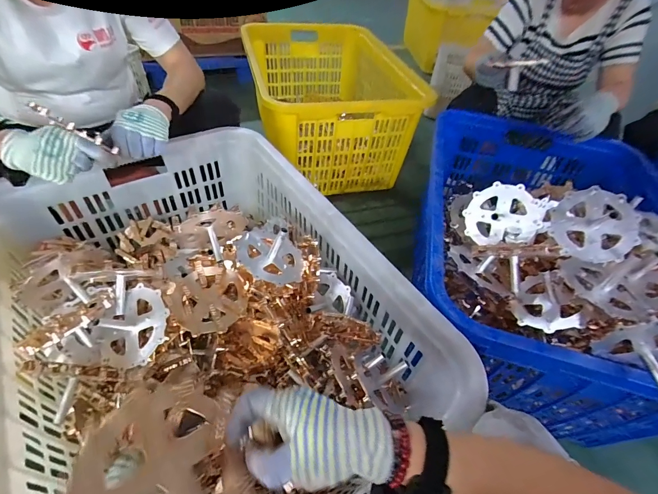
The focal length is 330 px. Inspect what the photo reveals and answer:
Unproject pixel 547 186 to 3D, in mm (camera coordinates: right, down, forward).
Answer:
(448, -125, 682)

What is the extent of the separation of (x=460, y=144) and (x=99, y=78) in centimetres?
98.2

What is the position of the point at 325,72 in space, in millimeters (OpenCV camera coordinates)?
(-14, -810, 1541)

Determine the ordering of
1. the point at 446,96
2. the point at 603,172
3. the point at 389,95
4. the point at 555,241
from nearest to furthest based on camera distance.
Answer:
1. the point at 555,241
2. the point at 603,172
3. the point at 389,95
4. the point at 446,96

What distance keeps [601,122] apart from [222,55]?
5.525ft

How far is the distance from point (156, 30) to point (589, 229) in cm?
97.9

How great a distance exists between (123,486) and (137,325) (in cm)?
33.0

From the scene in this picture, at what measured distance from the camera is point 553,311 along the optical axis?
0.526 meters

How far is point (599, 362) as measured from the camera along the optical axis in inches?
19.01

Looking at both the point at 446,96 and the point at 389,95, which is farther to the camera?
the point at 446,96

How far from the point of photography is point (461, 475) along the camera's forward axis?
0.312 meters

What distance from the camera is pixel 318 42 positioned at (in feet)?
4.819

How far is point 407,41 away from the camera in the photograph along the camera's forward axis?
2.070 meters

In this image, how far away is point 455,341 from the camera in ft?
1.619

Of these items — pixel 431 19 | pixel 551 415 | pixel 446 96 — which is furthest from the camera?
pixel 431 19

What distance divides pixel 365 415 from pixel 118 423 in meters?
0.213

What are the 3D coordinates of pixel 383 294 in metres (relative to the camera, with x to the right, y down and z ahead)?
(0.096, 0.084, 0.579)

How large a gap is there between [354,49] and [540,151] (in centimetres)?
88.3

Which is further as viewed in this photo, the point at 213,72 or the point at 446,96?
the point at 213,72

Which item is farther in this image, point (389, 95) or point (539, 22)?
point (389, 95)

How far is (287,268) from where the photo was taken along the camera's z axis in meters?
0.598

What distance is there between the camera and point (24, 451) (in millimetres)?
405

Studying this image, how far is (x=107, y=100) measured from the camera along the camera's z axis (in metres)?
0.861
